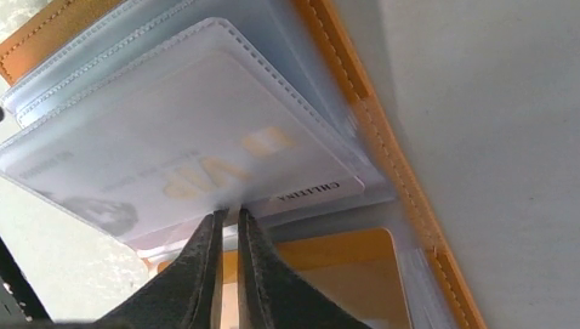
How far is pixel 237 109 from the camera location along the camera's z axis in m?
0.11

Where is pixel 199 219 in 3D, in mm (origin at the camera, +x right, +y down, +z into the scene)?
(-27, 16, 150)

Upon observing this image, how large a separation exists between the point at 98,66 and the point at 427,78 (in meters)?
0.08

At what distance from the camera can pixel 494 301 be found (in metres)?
0.14

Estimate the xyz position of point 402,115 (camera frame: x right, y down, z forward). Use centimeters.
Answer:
(2.5, -1.1, 12.2)

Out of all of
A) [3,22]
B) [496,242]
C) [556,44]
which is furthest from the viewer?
[3,22]

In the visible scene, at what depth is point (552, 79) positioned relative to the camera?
4.22 inches

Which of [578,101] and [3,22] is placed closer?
[578,101]

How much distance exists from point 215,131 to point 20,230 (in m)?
0.14

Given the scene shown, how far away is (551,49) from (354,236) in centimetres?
5.9

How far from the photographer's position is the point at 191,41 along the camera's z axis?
0.334ft

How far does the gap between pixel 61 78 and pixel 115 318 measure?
82mm

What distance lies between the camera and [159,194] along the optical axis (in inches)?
5.61

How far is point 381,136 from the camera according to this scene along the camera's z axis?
0.406ft

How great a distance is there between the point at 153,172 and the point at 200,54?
0.04 m

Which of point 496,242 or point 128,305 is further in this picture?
point 496,242

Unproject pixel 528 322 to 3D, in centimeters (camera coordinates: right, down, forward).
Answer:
(5.9, 3.9, 13.7)

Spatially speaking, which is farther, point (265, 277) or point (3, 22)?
point (3, 22)

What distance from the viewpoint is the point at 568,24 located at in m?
0.10

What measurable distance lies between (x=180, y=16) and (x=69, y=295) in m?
0.16

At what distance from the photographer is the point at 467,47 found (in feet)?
0.36

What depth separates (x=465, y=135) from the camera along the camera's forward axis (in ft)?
0.39

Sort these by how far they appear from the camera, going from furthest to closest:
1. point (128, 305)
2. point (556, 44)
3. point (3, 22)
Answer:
point (3, 22), point (556, 44), point (128, 305)
